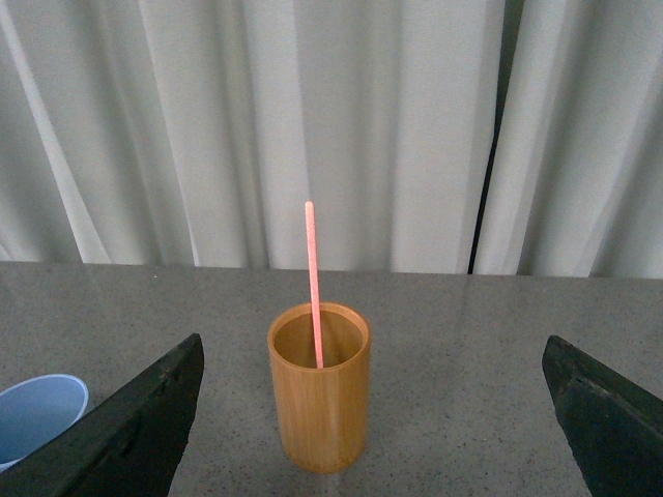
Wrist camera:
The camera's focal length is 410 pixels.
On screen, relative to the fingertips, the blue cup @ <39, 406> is lower.
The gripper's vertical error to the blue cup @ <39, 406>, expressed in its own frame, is 7.9 in down.
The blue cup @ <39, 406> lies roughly 13.7 in from the fingertips.
